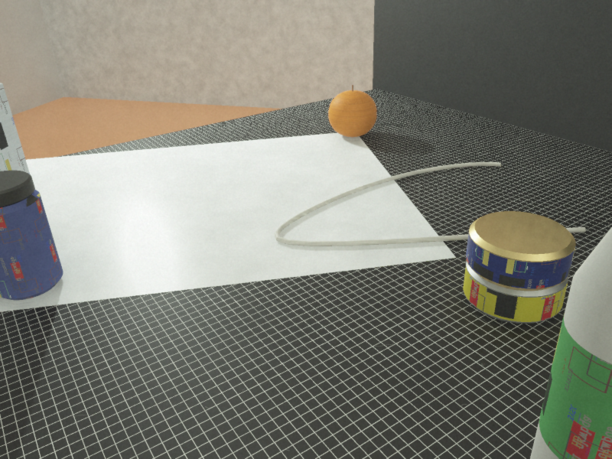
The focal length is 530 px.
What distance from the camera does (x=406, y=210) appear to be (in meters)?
0.65

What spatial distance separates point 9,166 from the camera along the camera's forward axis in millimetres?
595

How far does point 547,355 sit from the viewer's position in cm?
41.7

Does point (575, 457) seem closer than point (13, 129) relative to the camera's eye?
Yes

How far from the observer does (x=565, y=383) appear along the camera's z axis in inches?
10.71

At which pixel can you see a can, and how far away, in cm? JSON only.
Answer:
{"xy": [520, 250], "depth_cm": 42.4}

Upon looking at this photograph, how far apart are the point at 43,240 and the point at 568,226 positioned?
555 millimetres

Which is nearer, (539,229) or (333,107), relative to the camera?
(539,229)

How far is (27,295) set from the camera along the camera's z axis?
50.5 centimetres

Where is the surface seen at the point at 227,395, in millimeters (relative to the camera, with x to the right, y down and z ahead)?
(-58, 123, 392)

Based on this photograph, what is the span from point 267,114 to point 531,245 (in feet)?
2.35

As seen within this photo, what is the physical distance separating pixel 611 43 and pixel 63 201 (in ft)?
2.60

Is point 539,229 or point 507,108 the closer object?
point 539,229

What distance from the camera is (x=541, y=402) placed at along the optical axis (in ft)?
1.23

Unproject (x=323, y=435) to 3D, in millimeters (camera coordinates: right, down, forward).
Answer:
(12, 139, 357)

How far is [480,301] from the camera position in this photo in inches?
18.14

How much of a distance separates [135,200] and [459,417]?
0.51 metres

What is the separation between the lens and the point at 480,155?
80.7 centimetres
